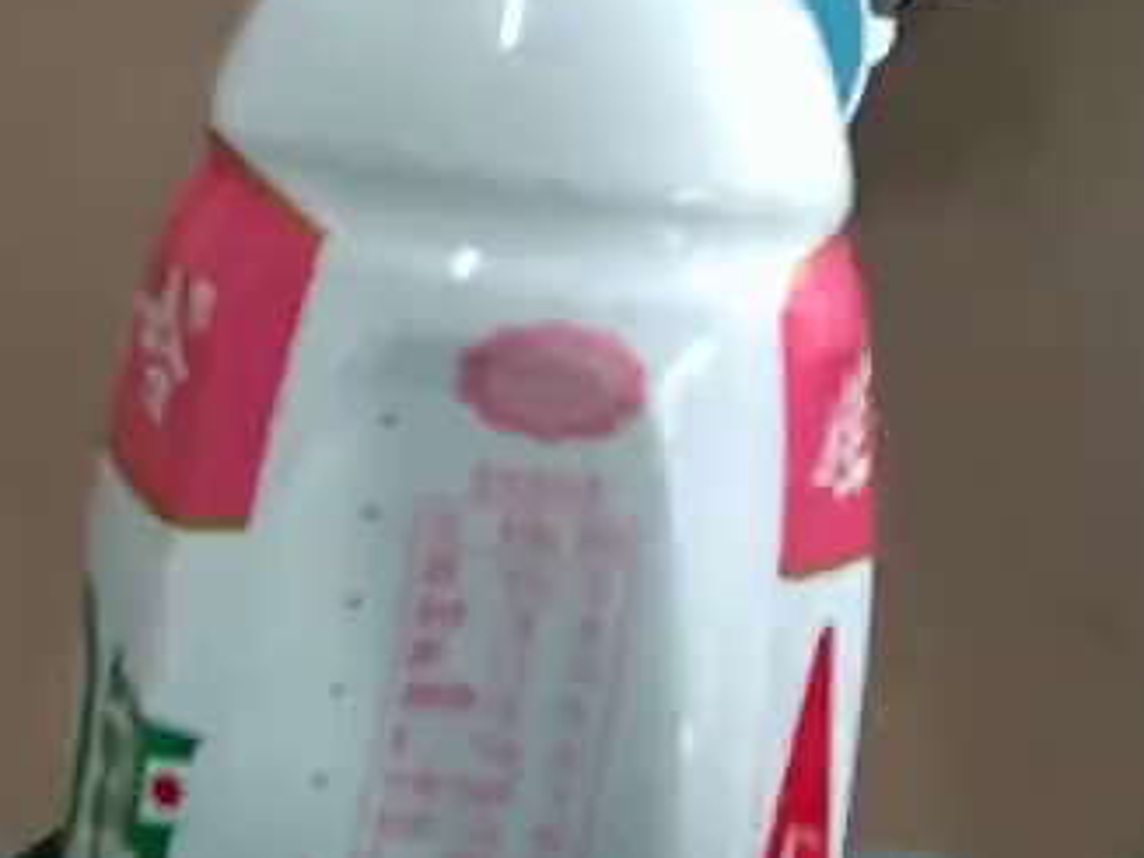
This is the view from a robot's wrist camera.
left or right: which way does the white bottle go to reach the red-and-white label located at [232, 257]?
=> Left.
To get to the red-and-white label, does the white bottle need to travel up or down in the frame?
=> Up.
